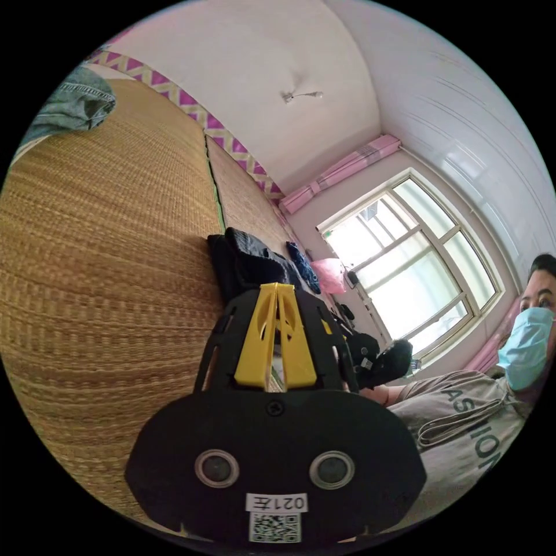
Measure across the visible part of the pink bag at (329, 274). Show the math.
Actual span ≈ 33.0 cm
Edge pixels: (326, 259), (333, 293)
Span in the image = √((333 - 326)² + (293 - 259)²) = 35 px
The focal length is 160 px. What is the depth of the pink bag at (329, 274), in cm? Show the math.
Distance from the camera = focal length × actual span / span in the image = 160 × 33.0 / 35 = 150.9 cm
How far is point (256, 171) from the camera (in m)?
1.879
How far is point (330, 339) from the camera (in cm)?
7.8
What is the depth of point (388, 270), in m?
1.835
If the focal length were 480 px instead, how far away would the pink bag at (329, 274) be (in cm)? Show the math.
Distance from the camera = focal length × actual span / span in the image = 480 × 33.0 / 35 = 452.6 cm
